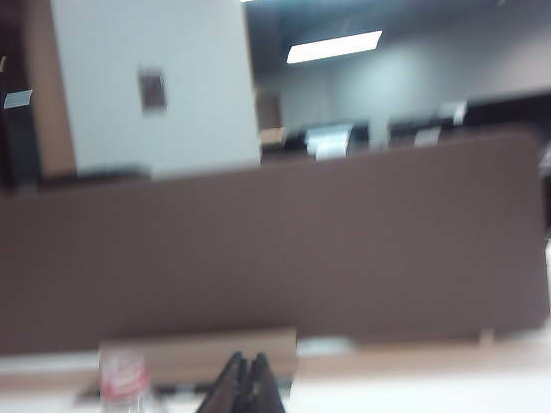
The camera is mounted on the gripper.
how far away is the spot at (156,150) from the camera in this shot
About 206.9 centimetres.
how far away is the spot at (297,3) from the camera in this shot
About 415.8 centimetres.
how far away is the spot at (429,88) from the camera in this shot
About 404.0 centimetres.
how far away is the spot at (419,273) from the camera in this shot
About 75.2 centimetres.
how far away is the spot at (412,325) from the camera in this shot
About 77.2 centimetres.
how far away is the spot at (183,355) from the camera in this shot
About 82.8 centimetres.
i need the depth for the spot at (413,279)
About 75.6 centimetres.
